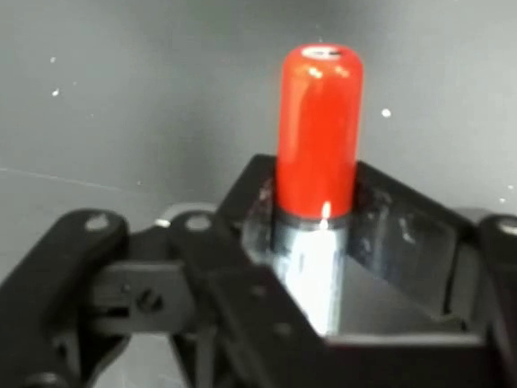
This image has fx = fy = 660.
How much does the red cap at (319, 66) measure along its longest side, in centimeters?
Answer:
At full length, the red cap at (319, 66) measures close to 3.9 centimeters.
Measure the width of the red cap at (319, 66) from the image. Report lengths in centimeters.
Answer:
Width-wise, the red cap at (319, 66) comes in at 1.7 centimeters.
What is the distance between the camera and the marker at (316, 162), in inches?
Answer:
The marker at (316, 162) has a depth from the camera of 5.7 inches.
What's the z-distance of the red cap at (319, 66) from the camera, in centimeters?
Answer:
From where the picture was taken, the red cap at (319, 66) is about 14.0 centimeters away.
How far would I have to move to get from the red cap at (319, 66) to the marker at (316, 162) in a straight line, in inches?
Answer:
The red cap at (319, 66) and the marker at (316, 162) are 0.8 inches apart.
